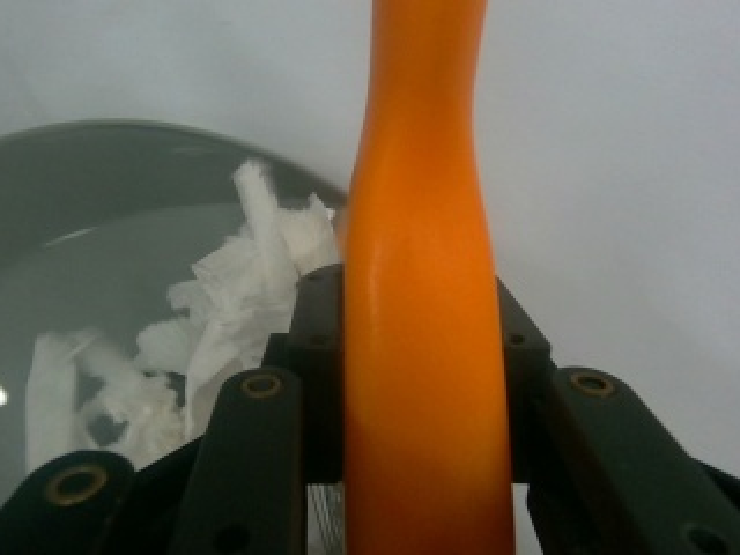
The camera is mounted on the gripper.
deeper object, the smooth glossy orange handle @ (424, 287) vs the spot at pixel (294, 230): spot at pixel (294, 230)
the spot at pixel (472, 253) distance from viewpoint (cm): 8.0
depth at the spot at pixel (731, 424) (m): 0.135
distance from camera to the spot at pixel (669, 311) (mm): 145
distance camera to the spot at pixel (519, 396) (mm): 81
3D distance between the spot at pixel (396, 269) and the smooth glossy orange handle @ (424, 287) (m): 0.005
